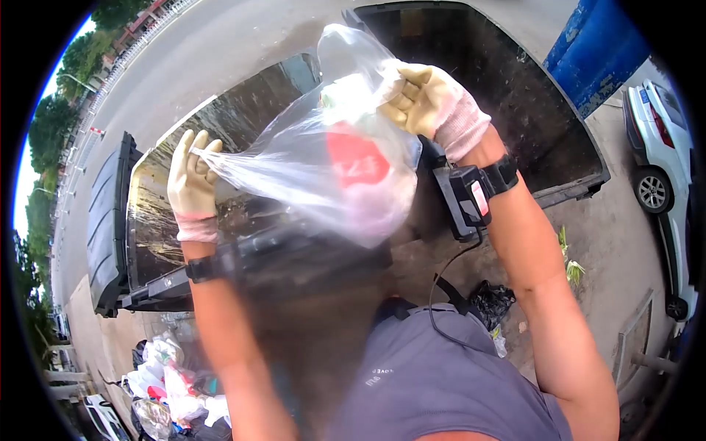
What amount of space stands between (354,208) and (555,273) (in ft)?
1.039

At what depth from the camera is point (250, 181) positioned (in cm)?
31.1

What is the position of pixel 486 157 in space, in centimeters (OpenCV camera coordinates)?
(14.3, -8.7, 21.8)

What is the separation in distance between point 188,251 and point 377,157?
1.068 ft

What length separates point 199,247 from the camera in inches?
10.29

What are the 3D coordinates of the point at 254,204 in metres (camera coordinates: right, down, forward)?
(-0.789, -0.226, 1.531)

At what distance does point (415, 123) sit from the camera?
0.265 m

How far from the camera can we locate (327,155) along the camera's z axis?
0.331 meters

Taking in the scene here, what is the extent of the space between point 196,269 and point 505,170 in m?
0.418

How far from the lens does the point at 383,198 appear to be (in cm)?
36.5

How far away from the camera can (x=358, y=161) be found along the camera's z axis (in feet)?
1.135

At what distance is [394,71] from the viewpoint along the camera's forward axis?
0.230 metres

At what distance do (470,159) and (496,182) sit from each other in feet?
0.133

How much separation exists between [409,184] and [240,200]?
1.505 metres

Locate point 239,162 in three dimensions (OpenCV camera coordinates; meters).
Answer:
(-0.188, -0.112, 0.300)

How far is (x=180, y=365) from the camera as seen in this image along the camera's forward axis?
0.748 m

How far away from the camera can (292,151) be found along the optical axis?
0.317 meters
